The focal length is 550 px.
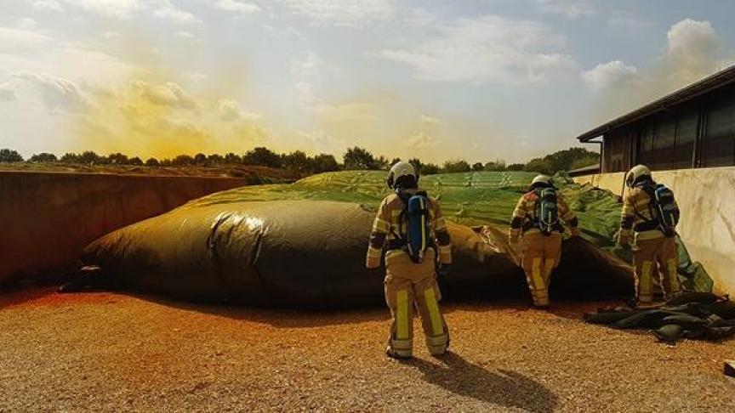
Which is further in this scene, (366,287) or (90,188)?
(90,188)

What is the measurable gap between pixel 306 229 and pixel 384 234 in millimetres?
2234

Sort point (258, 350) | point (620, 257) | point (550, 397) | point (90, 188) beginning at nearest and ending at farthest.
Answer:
point (550, 397) → point (258, 350) → point (620, 257) → point (90, 188)

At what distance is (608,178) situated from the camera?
12867mm

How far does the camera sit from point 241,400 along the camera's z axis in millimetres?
4086

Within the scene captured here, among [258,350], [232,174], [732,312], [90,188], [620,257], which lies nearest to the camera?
[258,350]

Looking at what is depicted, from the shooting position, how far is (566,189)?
463 inches

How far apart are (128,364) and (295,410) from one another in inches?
77.7

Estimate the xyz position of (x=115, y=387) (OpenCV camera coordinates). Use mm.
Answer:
(-2029, 1461, 4387)

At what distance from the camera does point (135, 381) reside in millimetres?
4512

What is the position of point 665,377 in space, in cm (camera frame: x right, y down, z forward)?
(249, 143, 456)

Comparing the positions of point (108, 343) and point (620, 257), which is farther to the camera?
point (620, 257)

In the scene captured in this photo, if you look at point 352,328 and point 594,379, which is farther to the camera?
point 352,328

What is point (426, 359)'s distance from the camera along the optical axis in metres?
5.07

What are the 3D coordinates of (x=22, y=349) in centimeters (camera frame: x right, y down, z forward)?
(-353, 146, 557)

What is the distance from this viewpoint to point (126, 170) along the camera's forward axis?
611 inches

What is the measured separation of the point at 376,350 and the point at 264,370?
1.15m

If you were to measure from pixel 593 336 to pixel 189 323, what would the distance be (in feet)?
15.2

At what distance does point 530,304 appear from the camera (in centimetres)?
751

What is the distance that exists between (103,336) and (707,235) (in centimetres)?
845

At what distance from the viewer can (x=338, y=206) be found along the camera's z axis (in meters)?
8.02

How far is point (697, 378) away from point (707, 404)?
61 centimetres

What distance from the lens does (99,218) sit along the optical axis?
10352 mm
